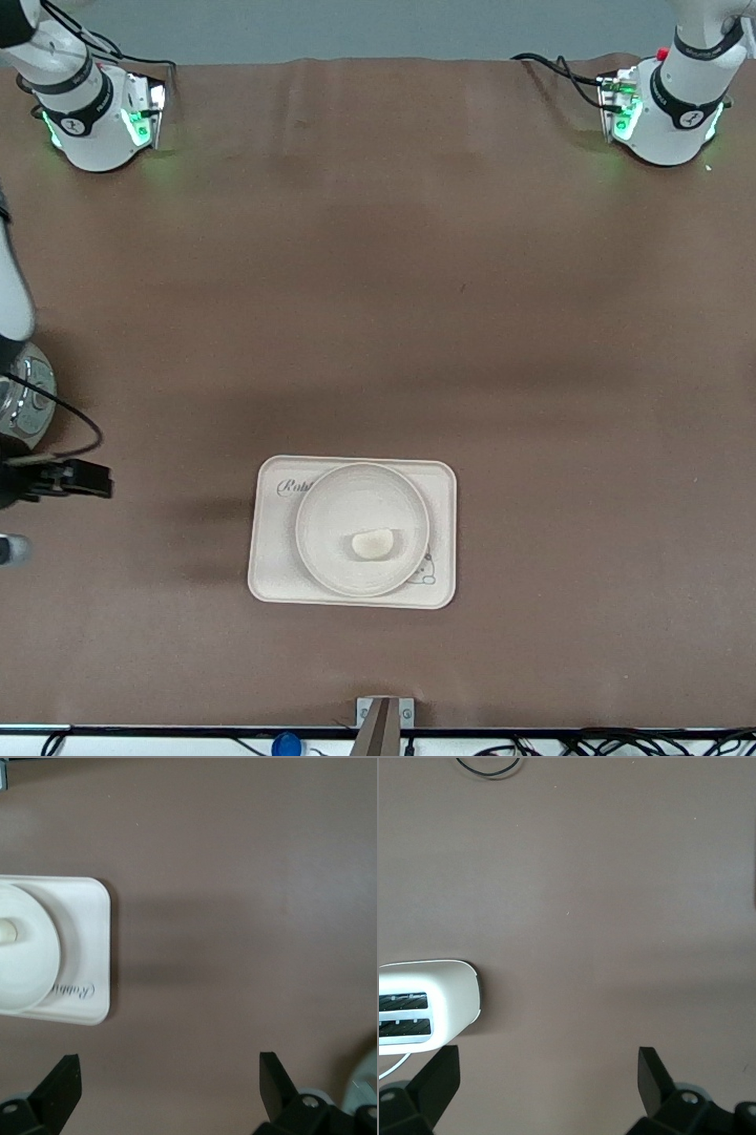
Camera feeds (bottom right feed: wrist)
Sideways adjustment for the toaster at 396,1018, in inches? 10.4 in to the left.
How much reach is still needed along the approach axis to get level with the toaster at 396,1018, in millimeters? Roughly 313 mm.
